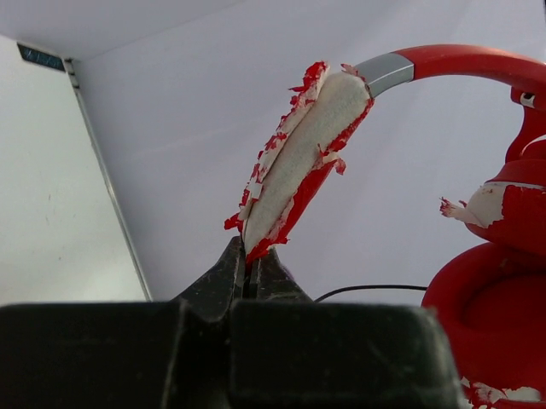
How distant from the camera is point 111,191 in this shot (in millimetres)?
776

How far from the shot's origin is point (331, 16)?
2.271ft

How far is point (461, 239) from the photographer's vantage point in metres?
0.70

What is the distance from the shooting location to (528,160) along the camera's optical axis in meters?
0.14

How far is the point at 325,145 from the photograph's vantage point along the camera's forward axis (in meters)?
0.11

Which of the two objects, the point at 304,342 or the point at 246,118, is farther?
the point at 246,118

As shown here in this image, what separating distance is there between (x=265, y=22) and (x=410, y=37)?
30.2 cm

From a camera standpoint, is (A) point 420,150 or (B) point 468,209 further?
(A) point 420,150

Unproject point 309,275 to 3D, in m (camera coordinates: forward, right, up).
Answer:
(0.756, 0.096, -0.153)

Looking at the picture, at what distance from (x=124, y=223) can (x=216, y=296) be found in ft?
2.62

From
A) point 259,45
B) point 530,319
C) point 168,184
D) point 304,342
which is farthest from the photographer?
point 168,184

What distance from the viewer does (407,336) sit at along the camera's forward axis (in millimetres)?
32

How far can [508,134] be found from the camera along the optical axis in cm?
65.0

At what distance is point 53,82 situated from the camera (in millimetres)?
668

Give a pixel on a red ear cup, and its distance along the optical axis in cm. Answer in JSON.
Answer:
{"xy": [486, 316], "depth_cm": 14.9}

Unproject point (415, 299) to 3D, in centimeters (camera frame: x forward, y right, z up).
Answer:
(73.7, 33.1, -20.3)

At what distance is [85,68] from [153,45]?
177 millimetres

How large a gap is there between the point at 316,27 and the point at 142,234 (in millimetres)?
630
